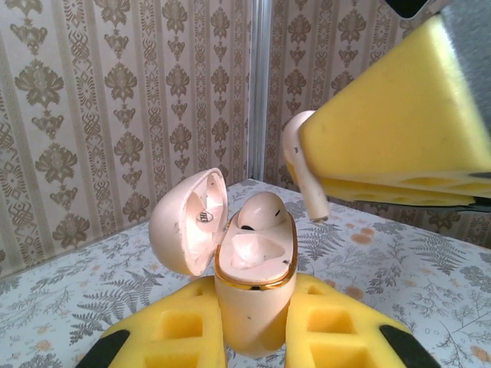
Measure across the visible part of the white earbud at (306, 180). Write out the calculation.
True size ≈ 2.9 cm
Edge pixels: (296, 115), (312, 219)
Size in the image = √((312 - 296)² + (219 - 115)²) = 105 px
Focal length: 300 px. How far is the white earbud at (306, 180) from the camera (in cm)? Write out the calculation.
Distance = focal length · true size / size in the image = 300 · 2.9 / 105 = 8.3 cm
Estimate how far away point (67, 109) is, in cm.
52.2
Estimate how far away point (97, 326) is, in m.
0.394
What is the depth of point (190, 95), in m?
0.727
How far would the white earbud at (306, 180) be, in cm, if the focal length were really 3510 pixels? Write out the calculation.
Distance = focal length · true size / size in the image = 3510 · 2.9 / 105 = 96.9 cm
